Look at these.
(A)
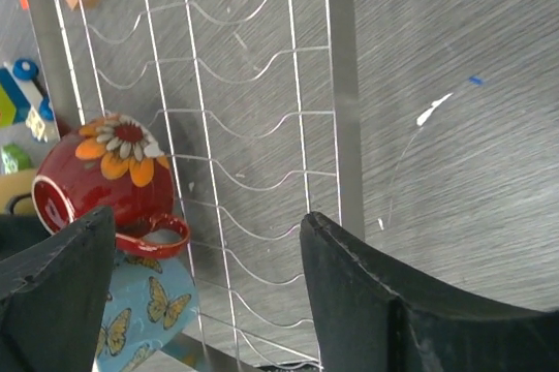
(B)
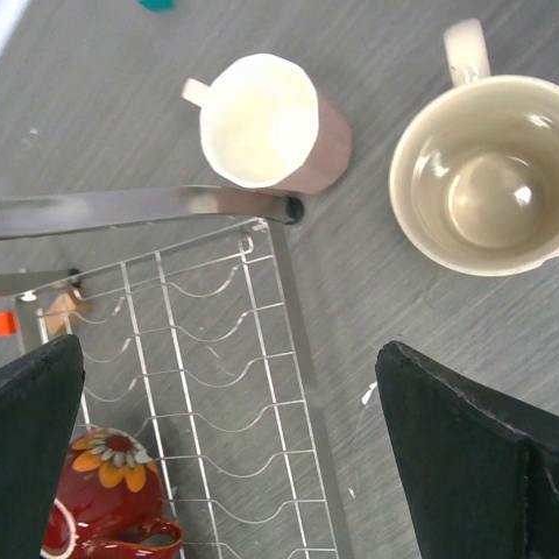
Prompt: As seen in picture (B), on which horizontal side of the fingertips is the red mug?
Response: Left

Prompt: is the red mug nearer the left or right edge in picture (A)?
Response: Left

